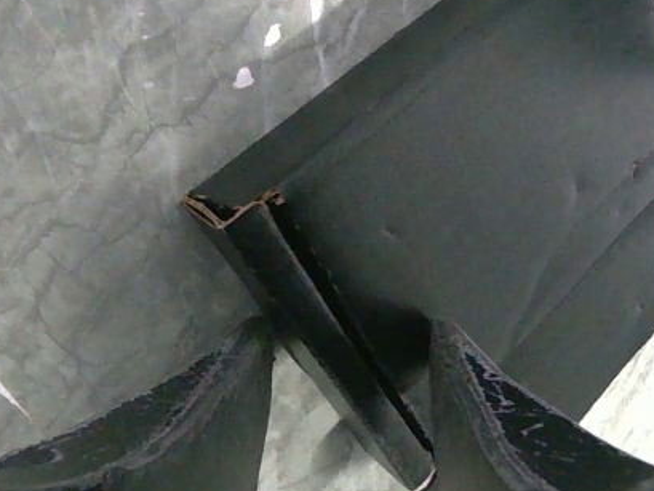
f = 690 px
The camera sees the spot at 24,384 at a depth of 12.9 centimeters.
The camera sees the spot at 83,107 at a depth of 12.5 centimeters.
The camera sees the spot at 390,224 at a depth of 13.7 centimeters.
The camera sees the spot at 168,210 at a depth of 13.7 centimeters.
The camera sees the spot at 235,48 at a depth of 13.8 centimeters.
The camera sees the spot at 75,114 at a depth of 12.5 centimeters.
